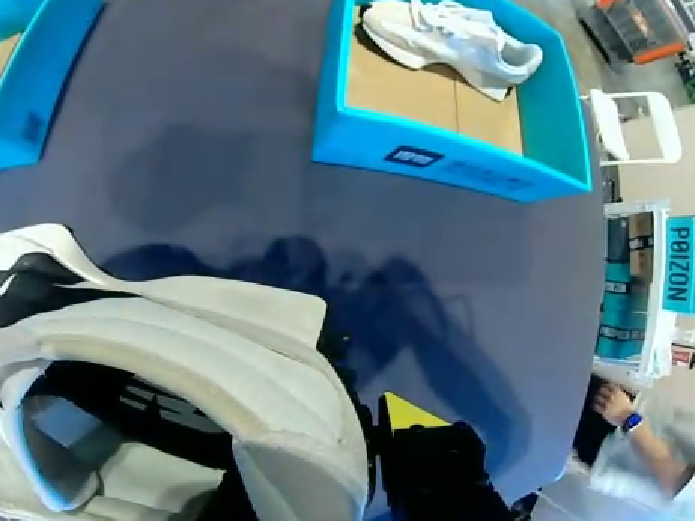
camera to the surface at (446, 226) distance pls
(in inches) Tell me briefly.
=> The depth of the surface at (446, 226) is 17.1 inches.
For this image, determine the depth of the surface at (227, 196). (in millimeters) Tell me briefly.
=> The surface at (227, 196) has a depth from the camera of 354 millimeters.
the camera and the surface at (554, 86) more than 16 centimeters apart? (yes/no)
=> yes
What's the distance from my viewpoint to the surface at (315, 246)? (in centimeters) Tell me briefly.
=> The surface at (315, 246) appears at a camera distance of 38.3 centimeters.
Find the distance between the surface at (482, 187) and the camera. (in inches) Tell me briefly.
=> Measured from the camera, the surface at (482, 187) is 16.7 inches away.
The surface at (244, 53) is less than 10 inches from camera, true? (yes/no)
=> no
